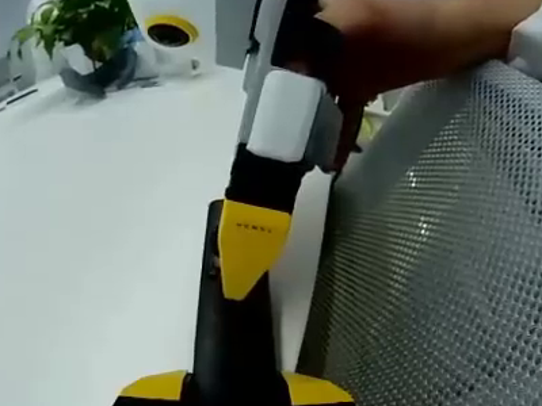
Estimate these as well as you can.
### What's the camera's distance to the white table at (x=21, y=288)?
around 0.137 m

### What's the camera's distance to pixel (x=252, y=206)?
around 0.112 m

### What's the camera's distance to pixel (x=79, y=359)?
around 0.111 m

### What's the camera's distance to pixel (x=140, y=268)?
around 0.167 m

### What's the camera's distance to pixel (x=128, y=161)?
around 0.273 m

